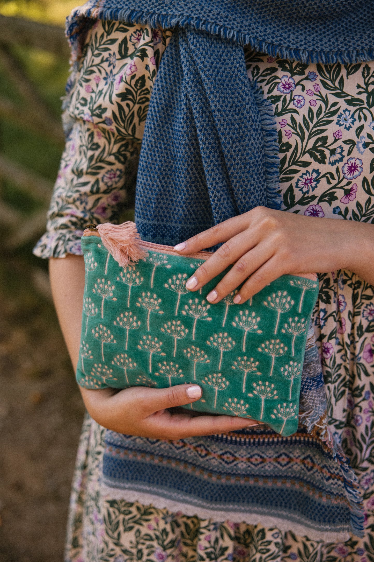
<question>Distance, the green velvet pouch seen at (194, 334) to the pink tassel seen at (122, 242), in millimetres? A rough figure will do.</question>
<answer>105 millimetres</answer>
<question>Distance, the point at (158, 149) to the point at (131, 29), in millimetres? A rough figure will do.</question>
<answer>115 millimetres</answer>
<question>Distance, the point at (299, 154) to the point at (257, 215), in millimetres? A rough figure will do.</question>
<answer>76 millimetres</answer>
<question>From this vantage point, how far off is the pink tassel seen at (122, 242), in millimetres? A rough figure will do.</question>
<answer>513 millimetres</answer>
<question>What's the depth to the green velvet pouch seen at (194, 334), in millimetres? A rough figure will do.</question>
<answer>530 millimetres</answer>
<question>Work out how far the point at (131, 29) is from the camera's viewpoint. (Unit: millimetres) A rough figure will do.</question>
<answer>544 millimetres</answer>
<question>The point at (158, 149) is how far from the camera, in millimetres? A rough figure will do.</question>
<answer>541 millimetres</answer>
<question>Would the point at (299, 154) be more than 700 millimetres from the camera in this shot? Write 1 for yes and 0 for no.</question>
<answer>0</answer>
